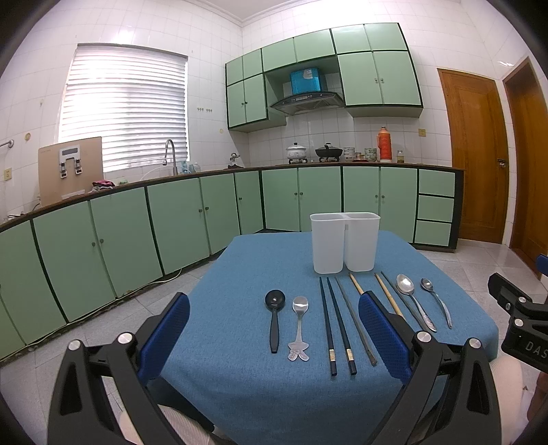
is pixel column 208, row 147 further away than 0.9 metres from cam
Yes or no?
Answer: Yes.
what is distance between pixel column 325, row 409 and pixel column 208, row 147
No need to be exact.
Answer: I'd say 2.6 metres.
Any idea how far pixel column 281, row 289 is from pixel column 428, row 103? No need to be exact.
Answer: 2.5 metres or so.
How far back from the lens is pixel column 197, row 293? No need to be exact.
Answer: Estimated at 0.4 metres.
